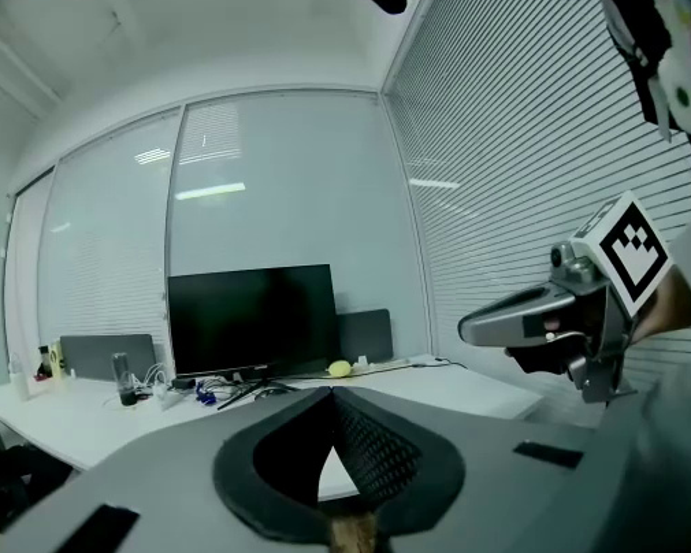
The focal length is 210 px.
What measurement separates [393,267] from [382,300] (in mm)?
178

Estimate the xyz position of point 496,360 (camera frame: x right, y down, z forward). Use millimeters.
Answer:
(566, 308, 645)

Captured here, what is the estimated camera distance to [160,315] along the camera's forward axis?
77.3 cm

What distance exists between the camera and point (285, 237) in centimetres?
95.7

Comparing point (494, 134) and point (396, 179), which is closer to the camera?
point (494, 134)

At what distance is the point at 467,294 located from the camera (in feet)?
2.64

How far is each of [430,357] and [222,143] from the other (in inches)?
63.55

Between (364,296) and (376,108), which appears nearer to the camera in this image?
(364,296)

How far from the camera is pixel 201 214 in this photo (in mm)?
897

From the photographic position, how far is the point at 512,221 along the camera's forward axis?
1.854 ft

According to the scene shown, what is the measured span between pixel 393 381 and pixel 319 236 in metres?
0.72

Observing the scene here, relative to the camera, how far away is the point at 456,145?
746 mm

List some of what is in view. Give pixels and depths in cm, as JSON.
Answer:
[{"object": "black monitor", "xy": [251, 319], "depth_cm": 68.5}, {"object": "desk", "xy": [459, 394], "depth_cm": 53.7}]

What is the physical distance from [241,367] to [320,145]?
3.858 ft

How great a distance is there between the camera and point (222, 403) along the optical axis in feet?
1.88

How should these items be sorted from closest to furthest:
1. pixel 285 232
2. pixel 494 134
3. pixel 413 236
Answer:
pixel 494 134 < pixel 285 232 < pixel 413 236

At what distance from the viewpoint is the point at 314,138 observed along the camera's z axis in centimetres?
106.7

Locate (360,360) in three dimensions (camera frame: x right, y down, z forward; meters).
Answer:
(0.069, 0.376, 0.877)
